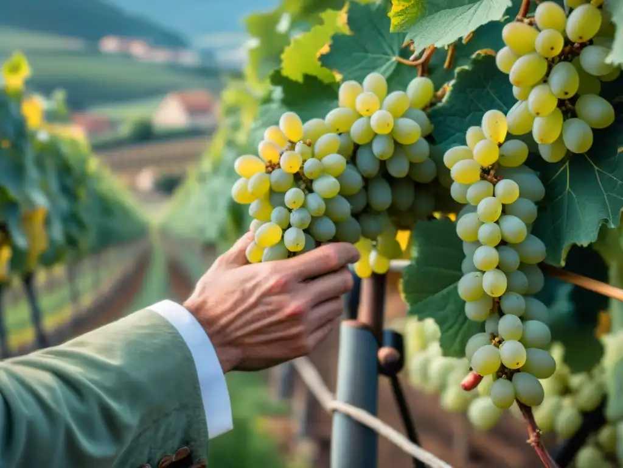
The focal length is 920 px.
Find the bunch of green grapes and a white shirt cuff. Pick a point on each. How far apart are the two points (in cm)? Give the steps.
Bunch of green grapes: pixel (501, 262), depth ≈ 61.1 cm
White shirt cuff: pixel (203, 366), depth ≈ 64.2 cm
Offset in the image plane ≈ 21.5 cm
Depth offset = 64.2 − 61.1 = 3.1 cm
Total distance = √(offset in the image plane² + depth offset²) = √(21.5² + 3.1²) = 21.7 cm
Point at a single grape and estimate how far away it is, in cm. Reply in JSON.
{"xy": [539, 363], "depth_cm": 59.1}
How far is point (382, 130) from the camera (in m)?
0.649
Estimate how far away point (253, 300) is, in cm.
63.9
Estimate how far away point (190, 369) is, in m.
0.634
